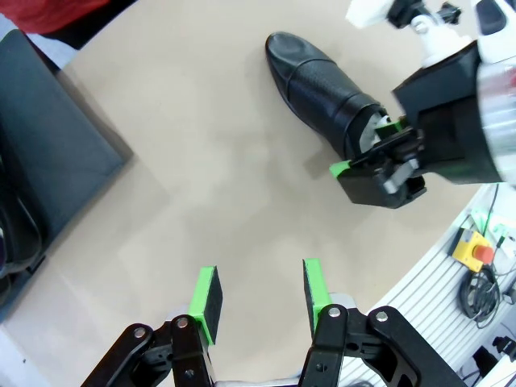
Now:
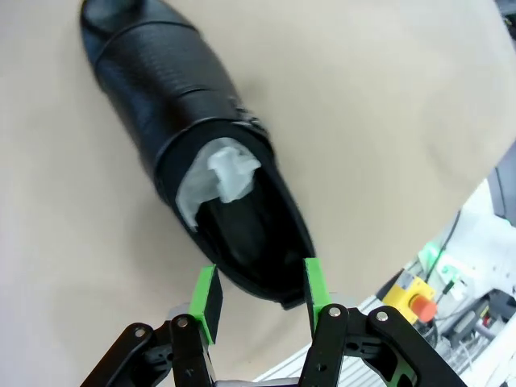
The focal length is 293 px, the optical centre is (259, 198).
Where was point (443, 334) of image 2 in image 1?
[504, 293]
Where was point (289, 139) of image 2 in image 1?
hidden
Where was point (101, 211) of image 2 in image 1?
[282, 173]
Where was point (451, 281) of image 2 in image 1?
[502, 236]
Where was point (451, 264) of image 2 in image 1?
[499, 222]
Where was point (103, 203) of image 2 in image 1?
[284, 167]
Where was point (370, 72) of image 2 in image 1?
hidden
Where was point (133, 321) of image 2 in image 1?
[298, 252]
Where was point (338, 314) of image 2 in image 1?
on the gripper
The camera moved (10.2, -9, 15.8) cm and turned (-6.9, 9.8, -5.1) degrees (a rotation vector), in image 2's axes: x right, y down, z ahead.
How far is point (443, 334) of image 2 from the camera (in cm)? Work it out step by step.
In image 1: (504, 293)
Lens distortion: too large to triangulate
Depth by eye ≈ 56.3 cm
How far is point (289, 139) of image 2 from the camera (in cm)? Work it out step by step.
In image 1: hidden, so can't triangulate
Depth by eye ≈ 24.6 cm
